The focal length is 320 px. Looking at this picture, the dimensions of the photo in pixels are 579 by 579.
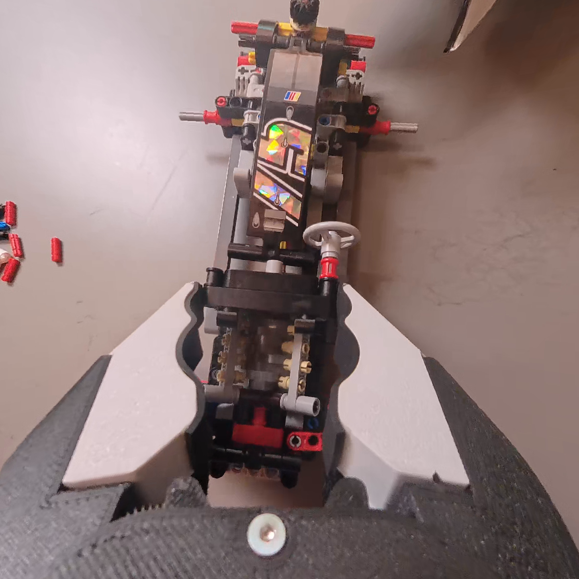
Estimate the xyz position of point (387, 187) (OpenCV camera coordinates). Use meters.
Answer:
(0.057, -0.060, 0.204)

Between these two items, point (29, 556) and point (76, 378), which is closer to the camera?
point (29, 556)

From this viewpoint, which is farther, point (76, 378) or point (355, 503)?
point (76, 378)

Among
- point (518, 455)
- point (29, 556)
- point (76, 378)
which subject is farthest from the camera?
point (76, 378)

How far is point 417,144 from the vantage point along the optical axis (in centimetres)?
20.9

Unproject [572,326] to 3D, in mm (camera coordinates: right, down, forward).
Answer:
(152, 21, 184)

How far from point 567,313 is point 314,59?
18.5 cm

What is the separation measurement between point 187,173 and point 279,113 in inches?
3.34

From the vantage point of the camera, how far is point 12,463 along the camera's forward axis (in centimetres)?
5.7

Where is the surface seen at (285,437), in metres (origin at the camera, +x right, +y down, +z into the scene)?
(-0.003, 0.066, 0.137)

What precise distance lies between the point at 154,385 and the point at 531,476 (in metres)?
0.084

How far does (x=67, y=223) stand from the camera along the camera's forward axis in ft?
0.670

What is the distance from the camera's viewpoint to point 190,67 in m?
0.225

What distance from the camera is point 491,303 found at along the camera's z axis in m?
0.188

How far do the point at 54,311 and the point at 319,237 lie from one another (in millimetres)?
173

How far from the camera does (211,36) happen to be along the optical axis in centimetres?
22.9

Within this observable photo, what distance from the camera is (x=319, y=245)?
0.144 meters

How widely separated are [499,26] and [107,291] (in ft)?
0.964

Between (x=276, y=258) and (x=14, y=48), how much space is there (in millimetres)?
262

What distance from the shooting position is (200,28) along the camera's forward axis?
0.230 meters

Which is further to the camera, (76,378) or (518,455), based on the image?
(76,378)

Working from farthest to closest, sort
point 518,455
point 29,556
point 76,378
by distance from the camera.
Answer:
point 76,378, point 518,455, point 29,556

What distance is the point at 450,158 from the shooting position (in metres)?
0.206
